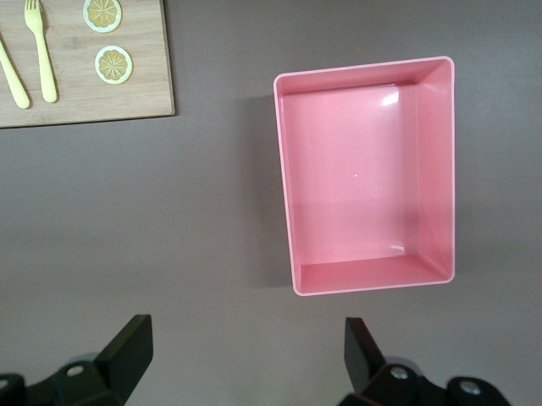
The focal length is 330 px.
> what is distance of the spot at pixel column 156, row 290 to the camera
60.1 centimeters
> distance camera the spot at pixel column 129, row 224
57.9 centimeters
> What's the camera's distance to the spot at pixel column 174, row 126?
54.7 centimeters
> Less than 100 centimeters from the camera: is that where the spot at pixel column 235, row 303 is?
Yes
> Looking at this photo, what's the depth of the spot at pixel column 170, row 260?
59.0 centimeters
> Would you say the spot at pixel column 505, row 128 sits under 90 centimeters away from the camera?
Yes
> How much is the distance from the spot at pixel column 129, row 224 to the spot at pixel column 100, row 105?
20.6 centimeters
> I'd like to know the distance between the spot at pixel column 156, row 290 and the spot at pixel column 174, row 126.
29.8 centimeters
